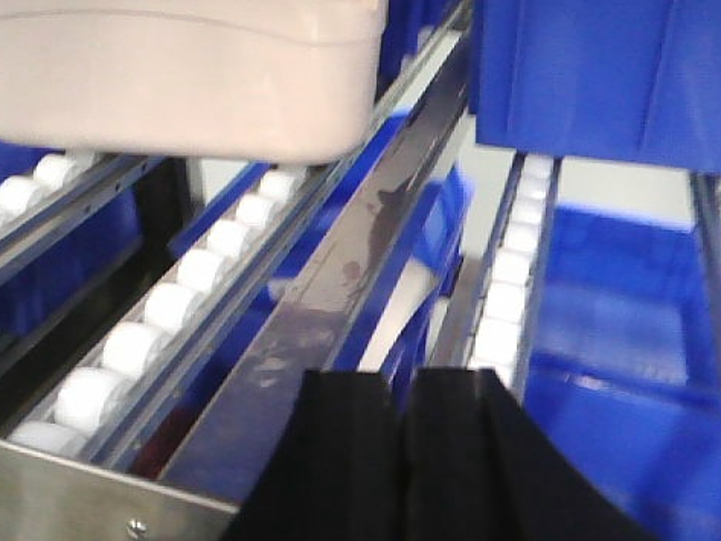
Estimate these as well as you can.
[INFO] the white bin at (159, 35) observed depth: 45.6 cm
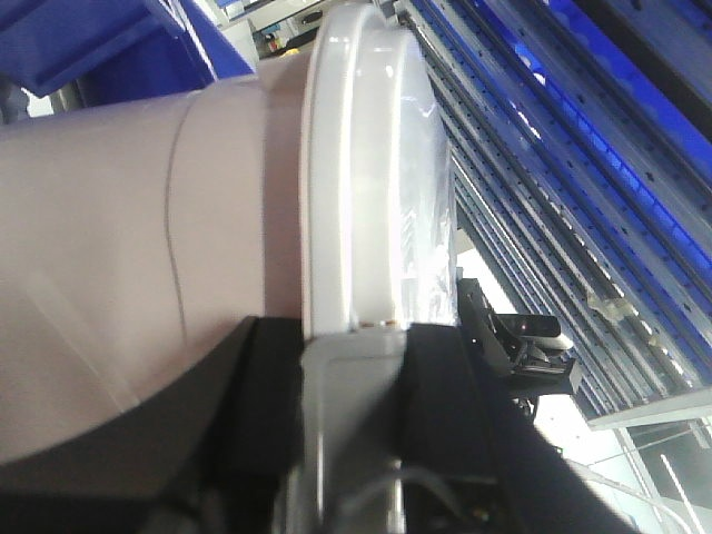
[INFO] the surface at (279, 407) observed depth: 8.6 cm
